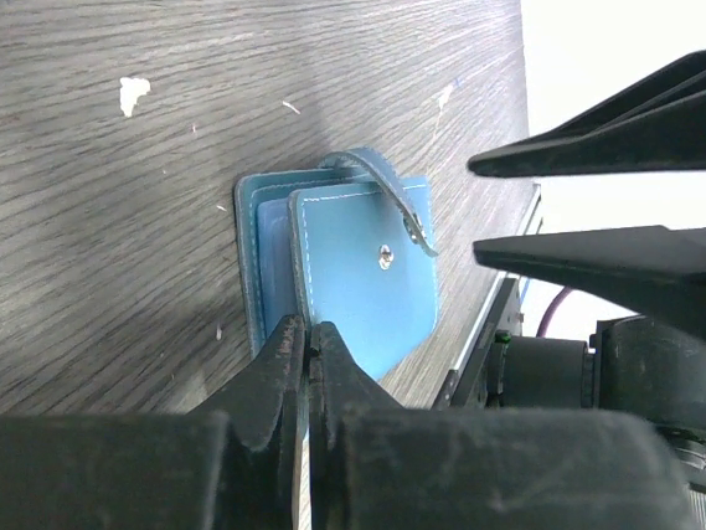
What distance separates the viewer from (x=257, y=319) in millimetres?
152

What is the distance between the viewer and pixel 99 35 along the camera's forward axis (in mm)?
107

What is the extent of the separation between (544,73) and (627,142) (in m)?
0.485

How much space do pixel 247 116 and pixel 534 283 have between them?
0.474 m

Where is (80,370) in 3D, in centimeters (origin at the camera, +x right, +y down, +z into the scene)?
(-5.5, 2.1, 10.3)

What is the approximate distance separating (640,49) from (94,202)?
0.574 m

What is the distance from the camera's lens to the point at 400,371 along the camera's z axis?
25.7 cm

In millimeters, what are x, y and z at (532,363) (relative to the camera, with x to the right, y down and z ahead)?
(119, 66, 368)

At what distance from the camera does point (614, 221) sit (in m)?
0.626

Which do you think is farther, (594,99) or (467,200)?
(594,99)

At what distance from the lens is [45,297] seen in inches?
3.78

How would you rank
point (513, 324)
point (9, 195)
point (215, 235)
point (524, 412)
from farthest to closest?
point (513, 324) > point (215, 235) > point (9, 195) > point (524, 412)

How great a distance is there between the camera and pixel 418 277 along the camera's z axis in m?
0.204

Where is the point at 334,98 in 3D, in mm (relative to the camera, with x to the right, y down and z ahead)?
(-7, -61, 197)

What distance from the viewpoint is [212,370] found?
13.8cm

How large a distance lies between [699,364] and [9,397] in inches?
13.37

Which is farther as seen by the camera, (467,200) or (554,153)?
(467,200)

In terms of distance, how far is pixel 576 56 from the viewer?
55.6cm

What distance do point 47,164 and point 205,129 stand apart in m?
0.046

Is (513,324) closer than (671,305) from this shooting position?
No

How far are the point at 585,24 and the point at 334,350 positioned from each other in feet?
1.792

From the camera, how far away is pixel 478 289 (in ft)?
1.274

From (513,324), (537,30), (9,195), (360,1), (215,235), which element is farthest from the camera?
(537,30)
